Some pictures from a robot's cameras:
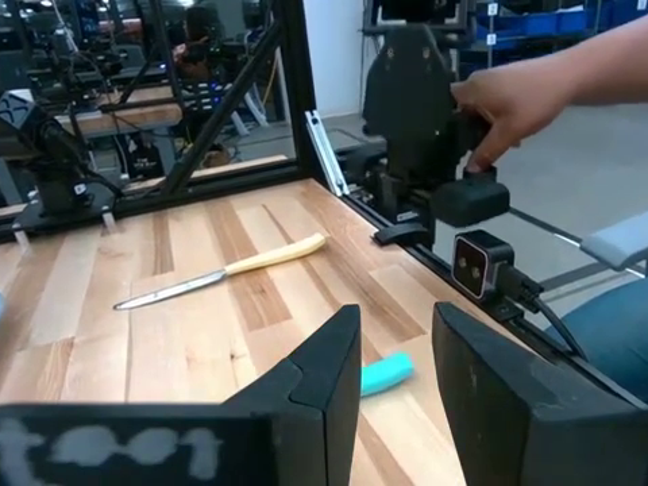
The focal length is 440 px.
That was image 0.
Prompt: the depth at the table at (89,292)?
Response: I'd estimate 47.3 cm.

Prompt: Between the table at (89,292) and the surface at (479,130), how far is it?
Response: roughly 41.5 cm

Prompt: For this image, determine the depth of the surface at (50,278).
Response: 51.1 cm or so.

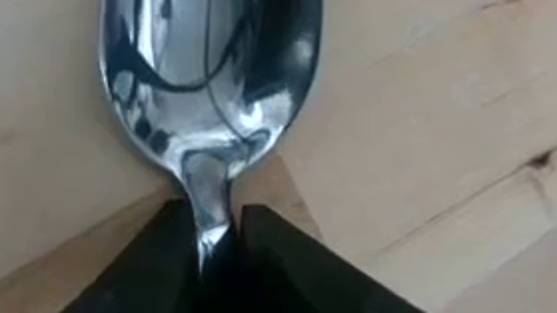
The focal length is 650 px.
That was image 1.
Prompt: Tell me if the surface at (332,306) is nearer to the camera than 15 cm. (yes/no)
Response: Yes.

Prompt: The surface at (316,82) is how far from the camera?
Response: Looks like 10.5 cm.

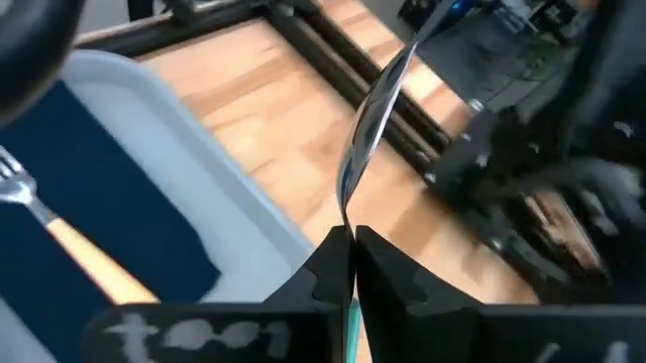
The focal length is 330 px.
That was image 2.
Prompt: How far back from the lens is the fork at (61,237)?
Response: Roughly 22.9 cm from the viewpoint.

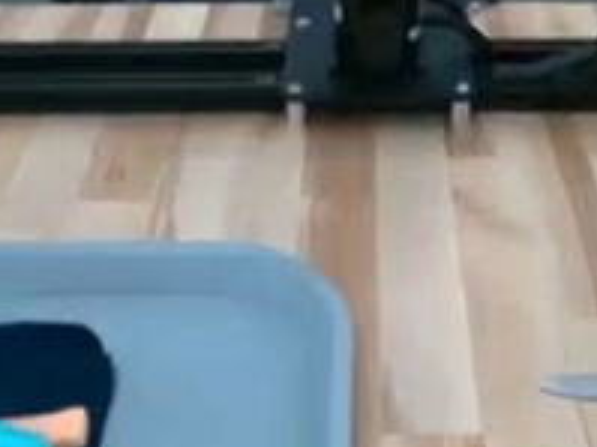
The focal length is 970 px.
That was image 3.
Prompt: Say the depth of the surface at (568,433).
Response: The depth is 41.0 cm.

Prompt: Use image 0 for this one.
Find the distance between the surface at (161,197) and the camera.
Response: It's 67.3 cm away.

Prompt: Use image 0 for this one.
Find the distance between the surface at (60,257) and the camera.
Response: I'd say 56.3 cm.

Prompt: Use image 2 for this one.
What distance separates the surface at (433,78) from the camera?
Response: About 52.2 cm.

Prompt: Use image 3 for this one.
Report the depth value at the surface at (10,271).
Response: 49.9 cm or so.

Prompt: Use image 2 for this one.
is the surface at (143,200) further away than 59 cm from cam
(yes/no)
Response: No.

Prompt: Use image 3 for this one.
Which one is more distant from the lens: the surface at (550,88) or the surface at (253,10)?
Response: The surface at (253,10) is further.

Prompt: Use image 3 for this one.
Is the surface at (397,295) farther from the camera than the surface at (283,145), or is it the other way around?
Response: The surface at (283,145) is further.

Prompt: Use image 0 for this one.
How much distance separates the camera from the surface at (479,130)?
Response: About 34.6 cm.

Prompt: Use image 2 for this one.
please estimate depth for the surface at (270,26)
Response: I'd say 44.0 cm.

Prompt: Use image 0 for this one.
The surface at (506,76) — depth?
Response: Estimated at 32.2 cm.

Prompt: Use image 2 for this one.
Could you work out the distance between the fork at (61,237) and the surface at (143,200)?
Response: Around 5.8 cm, point to point.

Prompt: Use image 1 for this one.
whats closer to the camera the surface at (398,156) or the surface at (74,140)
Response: I'd say the surface at (74,140).

